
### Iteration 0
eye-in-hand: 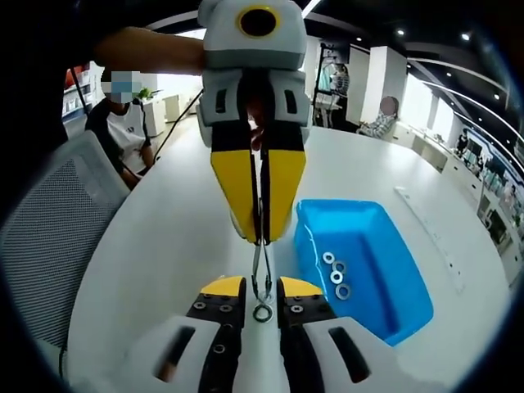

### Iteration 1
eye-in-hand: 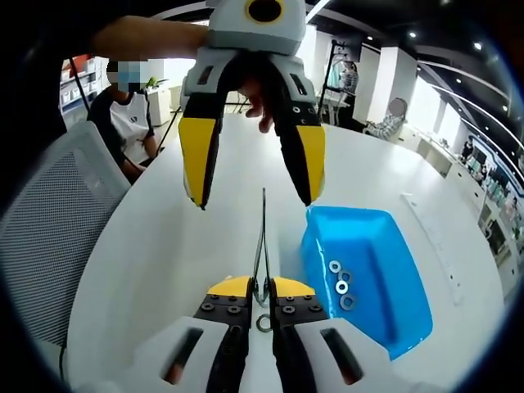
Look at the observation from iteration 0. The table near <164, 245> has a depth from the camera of 18.2 centimeters.
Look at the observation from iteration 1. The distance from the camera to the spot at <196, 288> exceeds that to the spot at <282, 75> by 4.5 centimeters.

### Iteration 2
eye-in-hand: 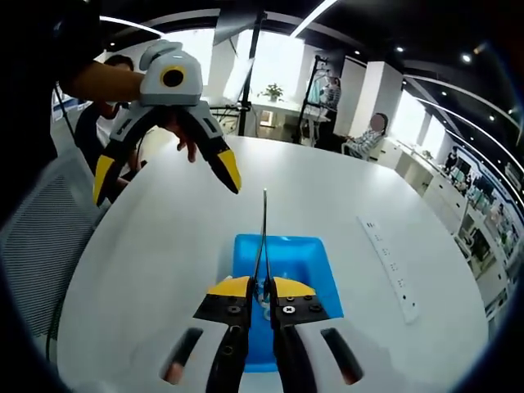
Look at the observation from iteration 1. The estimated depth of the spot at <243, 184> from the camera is 27.9 centimeters.
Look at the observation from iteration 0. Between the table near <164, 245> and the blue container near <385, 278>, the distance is 27.2 centimeters.
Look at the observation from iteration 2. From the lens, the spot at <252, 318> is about 17.5 centimeters away.
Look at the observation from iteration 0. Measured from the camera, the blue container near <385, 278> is 15.3 centimeters away.
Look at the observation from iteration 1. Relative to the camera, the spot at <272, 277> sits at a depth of 16.7 centimeters.
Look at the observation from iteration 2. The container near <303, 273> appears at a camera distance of 23.8 centimeters.
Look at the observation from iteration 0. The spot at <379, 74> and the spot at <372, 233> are 435.1 centimeters apart.
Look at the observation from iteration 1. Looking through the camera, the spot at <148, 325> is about 10.4 centimeters away.
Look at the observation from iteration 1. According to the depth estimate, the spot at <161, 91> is 226.3 centimeters from the camera.
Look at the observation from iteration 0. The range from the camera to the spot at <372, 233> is 19.7 centimeters.
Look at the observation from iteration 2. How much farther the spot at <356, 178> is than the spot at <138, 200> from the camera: 27.8 centimeters.
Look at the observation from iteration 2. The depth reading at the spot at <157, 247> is 22.7 centimeters.
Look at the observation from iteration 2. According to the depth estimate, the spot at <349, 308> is 19.8 centimeters from the camera.
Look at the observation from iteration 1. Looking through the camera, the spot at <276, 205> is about 24.8 centimeters away.
